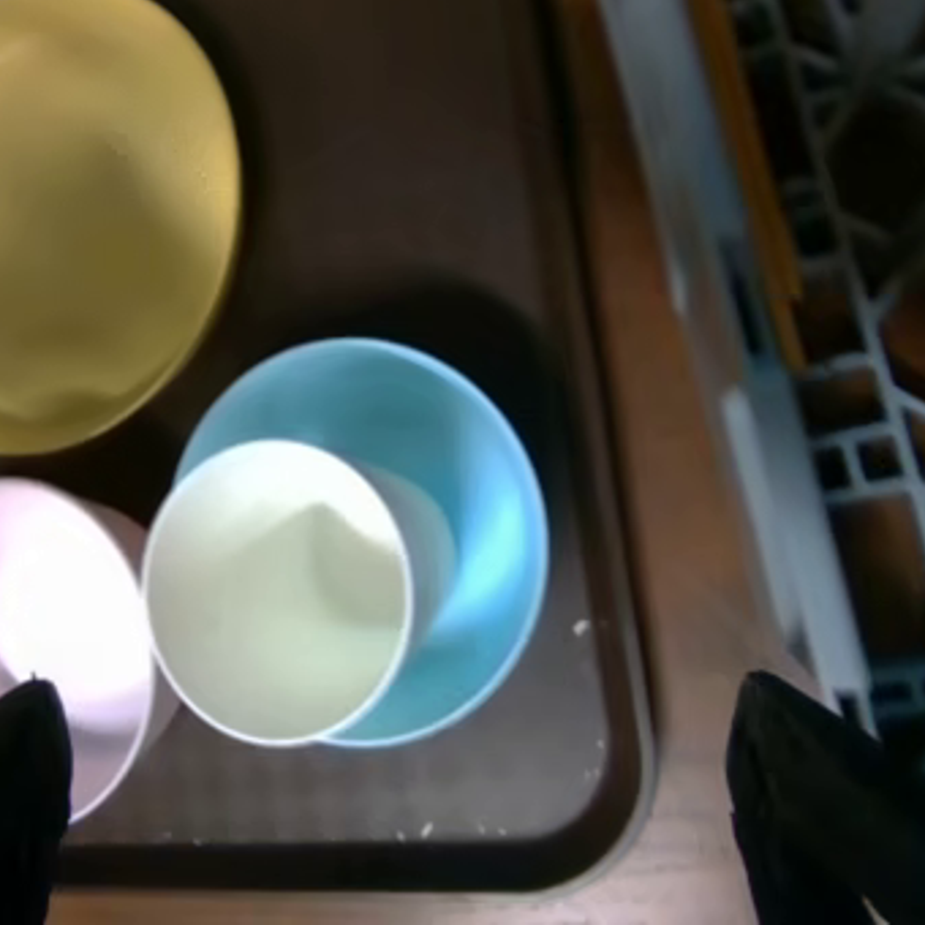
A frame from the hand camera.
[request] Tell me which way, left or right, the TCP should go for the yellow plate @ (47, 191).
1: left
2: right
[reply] 1
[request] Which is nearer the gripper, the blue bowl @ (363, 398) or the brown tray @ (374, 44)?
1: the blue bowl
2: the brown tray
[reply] 1
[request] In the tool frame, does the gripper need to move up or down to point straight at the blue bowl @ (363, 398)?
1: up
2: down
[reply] 2
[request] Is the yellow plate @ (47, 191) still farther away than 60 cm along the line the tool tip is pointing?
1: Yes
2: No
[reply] 2
